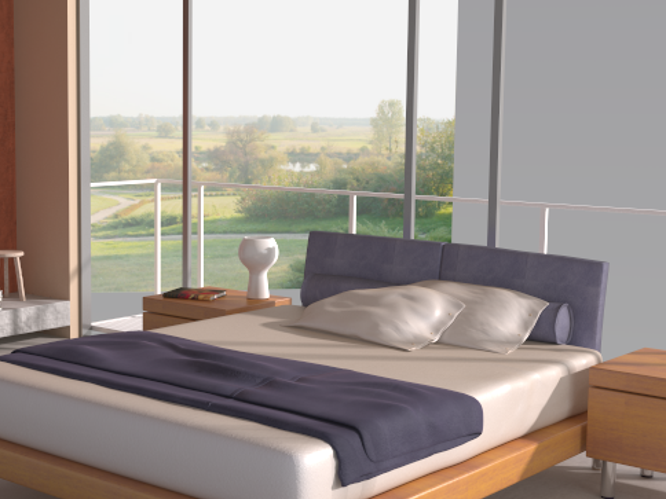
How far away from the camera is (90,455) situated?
4407mm

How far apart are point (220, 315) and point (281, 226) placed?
773 inches

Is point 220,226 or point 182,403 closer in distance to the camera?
point 182,403

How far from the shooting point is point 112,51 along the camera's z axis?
24744 mm

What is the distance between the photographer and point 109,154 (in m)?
25.0

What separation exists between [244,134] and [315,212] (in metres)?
2.29

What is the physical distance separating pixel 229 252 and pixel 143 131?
314 centimetres

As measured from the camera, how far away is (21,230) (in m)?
8.63

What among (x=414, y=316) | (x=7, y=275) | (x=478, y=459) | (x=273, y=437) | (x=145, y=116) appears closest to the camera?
(x=273, y=437)

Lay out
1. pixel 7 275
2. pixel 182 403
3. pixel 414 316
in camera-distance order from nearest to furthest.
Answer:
pixel 182 403
pixel 414 316
pixel 7 275

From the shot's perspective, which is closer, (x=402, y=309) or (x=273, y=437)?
(x=273, y=437)

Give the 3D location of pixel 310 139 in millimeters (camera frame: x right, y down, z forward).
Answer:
(-491, -2337, 25985)

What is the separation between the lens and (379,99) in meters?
26.2

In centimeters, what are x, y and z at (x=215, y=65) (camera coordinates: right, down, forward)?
(-245, -384, 2530)

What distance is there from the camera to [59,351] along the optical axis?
5.06 m

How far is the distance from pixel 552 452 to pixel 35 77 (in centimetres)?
489

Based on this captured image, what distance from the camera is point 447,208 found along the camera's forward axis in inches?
1059

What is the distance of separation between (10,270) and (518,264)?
13.8 feet

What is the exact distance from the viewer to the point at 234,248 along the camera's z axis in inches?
1018

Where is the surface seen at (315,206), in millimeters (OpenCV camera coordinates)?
(-378, -913, 26184)

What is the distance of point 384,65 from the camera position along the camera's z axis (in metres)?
26.2

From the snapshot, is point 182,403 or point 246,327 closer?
point 182,403

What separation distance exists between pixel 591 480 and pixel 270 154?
20628 mm
